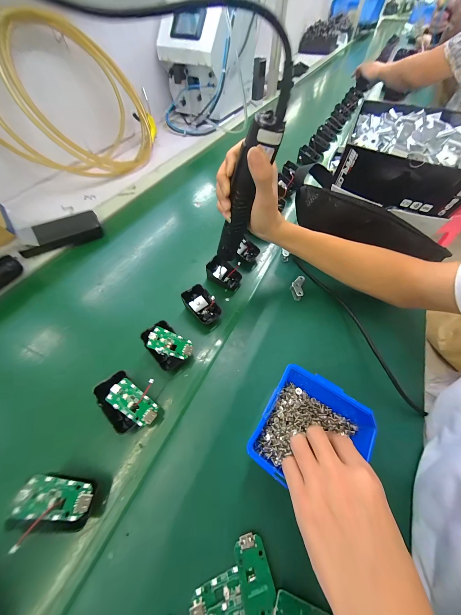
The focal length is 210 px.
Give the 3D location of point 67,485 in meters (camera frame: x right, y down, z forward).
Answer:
(-0.169, 0.184, 0.220)

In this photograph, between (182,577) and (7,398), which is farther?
(7,398)

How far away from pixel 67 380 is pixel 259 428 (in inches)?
33.06

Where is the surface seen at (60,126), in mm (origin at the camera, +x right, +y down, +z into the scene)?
(-519, -554, 652)

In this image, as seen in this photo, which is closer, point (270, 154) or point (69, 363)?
point (270, 154)

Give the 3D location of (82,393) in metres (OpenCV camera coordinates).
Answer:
(-0.535, 0.312, 0.773)

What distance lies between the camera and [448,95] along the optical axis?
0.98 metres

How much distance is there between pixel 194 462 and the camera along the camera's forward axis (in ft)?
0.84

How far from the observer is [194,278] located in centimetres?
99.3

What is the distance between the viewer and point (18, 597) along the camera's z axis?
0.664 feet

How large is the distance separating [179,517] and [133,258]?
2.634ft

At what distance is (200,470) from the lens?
0.25 m

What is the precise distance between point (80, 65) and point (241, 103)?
67.8 centimetres

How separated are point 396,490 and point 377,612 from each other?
6.64 inches

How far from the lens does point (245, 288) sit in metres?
0.42

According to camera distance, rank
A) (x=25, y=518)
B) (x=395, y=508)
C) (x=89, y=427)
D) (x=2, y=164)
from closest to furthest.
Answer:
(x=25, y=518)
(x=395, y=508)
(x=2, y=164)
(x=89, y=427)

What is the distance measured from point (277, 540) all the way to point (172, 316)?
2.780 feet

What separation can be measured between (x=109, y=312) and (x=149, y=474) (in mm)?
752

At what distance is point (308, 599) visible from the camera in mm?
198

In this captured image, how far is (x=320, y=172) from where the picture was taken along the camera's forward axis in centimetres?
37.7

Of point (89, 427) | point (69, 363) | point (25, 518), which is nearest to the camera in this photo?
point (25, 518)

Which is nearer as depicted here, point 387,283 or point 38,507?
point 38,507

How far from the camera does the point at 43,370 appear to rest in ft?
2.45
